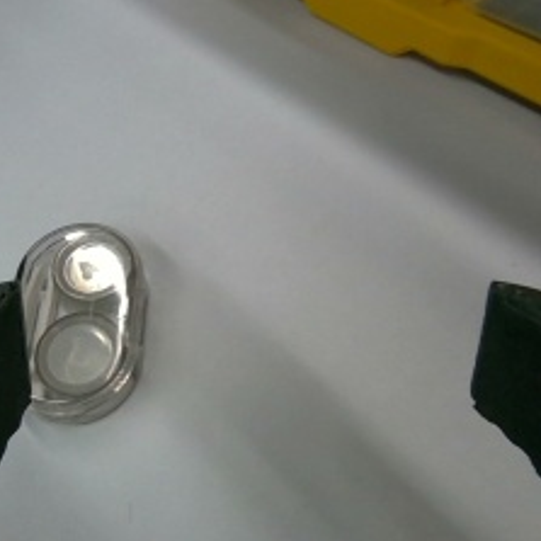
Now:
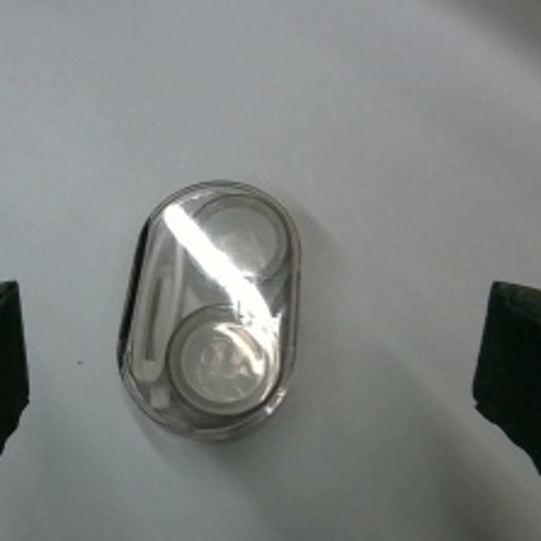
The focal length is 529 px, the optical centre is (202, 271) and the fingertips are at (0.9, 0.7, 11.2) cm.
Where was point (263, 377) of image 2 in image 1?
[109, 362]
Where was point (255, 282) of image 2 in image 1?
[105, 295]
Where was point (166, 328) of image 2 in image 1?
[38, 334]
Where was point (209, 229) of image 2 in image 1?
[71, 258]
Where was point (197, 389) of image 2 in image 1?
[59, 376]
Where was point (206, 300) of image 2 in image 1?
[68, 310]
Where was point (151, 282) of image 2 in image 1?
[30, 301]
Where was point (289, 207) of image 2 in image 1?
[136, 240]
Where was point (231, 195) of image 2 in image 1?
[90, 232]
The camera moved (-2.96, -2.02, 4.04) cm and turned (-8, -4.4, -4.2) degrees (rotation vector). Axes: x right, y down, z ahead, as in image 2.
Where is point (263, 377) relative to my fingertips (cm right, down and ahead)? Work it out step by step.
Match in image 1: (109, 362)
Lens distortion: small
Corrected for the turn = (109, 362) rotated by (8, 4.4, 4.2) degrees = (148, 281)
Parallax in x = 148 - 263 = -115 px
Pixels from centre = 148 - 202 = -54 px
Depth = (focal length * move right - pixels from centre * move ahead) / parallax = (529 * (-2.96) - (-54) * 4.04) / (-115) = (-1565.84 - (-218.16)) / (-115) = -1347.68 / (-115) = 11.7 cm
Right of the camera = (x - centre x) * depth / focal length = (263 - 202) * 11.7 / 529 = 1.3 cm
Down from the camera = (y - centre y) * depth / focal length = (377 - 271) * 11.7 / 529 = 2.3 cm
Offset = (right, down, depth) - fingertips = (1.3, 2.3, 11.7) - (0.9, 0.7, 11.2) = (0.4, 1.6, 0.5) cm
If I closed now, would that point be between the fingertips? maybe
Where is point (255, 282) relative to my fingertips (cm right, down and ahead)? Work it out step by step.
Match in image 1: (105, 295)
Lens distortion: small
Corrected for the turn = (105, 295) rotated by (8, 4.4, 4.2) degrees = (147, 215)
Parallax in x = 147 - 255 = -108 px
Pixels from centre = 147 - 202 = -55 px
Depth = (focal length * move right - pixels from centre * move ahead) / parallax = (529 * (-2.96) - (-55) * 4.04) / (-108) = (-1565.84 - (-222.2)) / (-108) = -1343.64 / (-108) = 12.4 cm
Right of the camera = (x - centre x) * depth / focal length = (255 - 202) * 12.4 / 529 = 1.2 cm
Down from the camera = (y - centre y) * depth / focal length = (282 - 271) * 12.4 / 529 = 0.3 cm
Offset = (right, down, depth) - fingertips = (1.2, 0.3, 12.4) - (0.9, 0.7, 11.2) = (0.3, -0.4, 1.2) cm
If I closed now, would that point be between the fingertips? maybe
